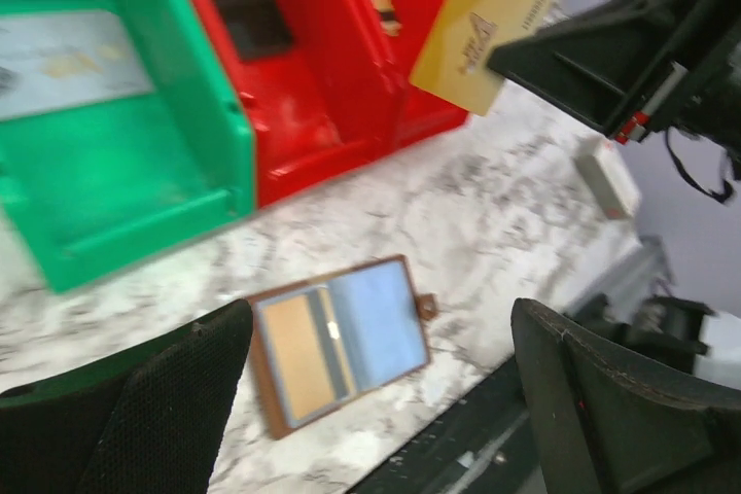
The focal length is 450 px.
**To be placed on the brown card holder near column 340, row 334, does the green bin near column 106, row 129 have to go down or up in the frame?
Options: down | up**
down

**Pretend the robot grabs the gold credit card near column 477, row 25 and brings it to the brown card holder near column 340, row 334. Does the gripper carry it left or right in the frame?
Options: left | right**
left

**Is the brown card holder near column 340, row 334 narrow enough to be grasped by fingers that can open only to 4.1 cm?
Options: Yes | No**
No

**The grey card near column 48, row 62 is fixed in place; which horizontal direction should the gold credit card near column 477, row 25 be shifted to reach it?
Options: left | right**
left

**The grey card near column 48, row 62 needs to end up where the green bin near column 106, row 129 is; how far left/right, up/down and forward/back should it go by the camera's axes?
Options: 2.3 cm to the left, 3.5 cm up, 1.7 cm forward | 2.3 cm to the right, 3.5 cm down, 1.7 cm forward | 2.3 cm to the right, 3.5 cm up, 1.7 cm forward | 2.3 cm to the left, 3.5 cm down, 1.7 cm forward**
2.3 cm to the right, 3.5 cm down, 1.7 cm forward

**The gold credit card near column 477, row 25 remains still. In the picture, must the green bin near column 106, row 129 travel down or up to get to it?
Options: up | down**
up

